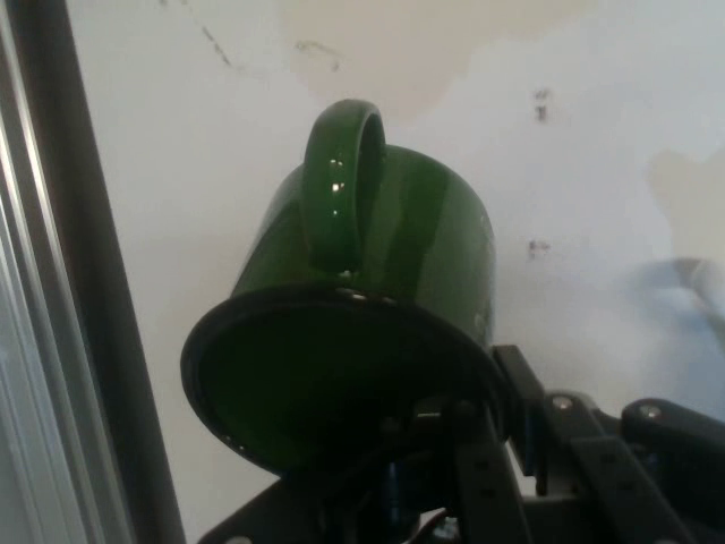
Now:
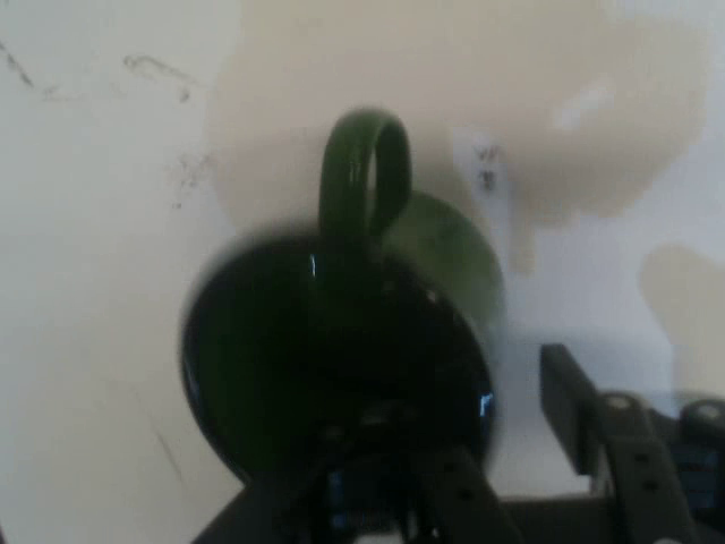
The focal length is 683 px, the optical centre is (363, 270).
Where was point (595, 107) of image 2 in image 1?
[612, 59]
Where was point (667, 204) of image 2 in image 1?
[662, 122]
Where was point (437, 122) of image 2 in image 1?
[507, 75]
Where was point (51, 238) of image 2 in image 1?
[230, 173]
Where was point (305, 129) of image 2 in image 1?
[416, 85]
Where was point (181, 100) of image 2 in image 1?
[333, 70]
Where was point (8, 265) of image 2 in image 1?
[195, 196]
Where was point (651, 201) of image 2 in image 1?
[652, 120]
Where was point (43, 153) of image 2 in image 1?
[231, 112]
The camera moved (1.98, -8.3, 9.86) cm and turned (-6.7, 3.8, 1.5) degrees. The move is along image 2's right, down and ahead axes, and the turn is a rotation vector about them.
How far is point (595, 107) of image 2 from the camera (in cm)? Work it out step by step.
Same point in image 1: (612, 59)
Lens distortion: small
Without the rotation = (612, 59) rotated by (6.7, -3.8, -1.5) degrees = (565, -33)
Shift in y = -33 - 107 = -140 px
Pixels from centre = -33 - 270 = -303 px
Depth = (focal length × move down - pixels from centre × move ahead) / shift = (683 × (-8.3) - (-303) × 9.86) / (-140) = (-5668.9 - (-2987.58)) / (-140) = -2681.32 / (-140) = 19.2 cm
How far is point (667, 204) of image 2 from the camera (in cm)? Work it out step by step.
Same point in image 1: (662, 122)
Lens distortion: small
Without the rotation = (662, 122) rotated by (6.7, -3.8, -1.5) degrees = (613, 34)
Shift in y = 34 - 204 = -170 px
Pixels from centre = 34 - 270 = -236 px
Depth = (focal length × move down - pixels from centre × move ahead) / shift = (683 × (-8.3) - (-236) × 9.86) / (-170) = (-5668.9 - (-2326.96)) / (-170) = -3341.94 / (-170) = 19.7 cm
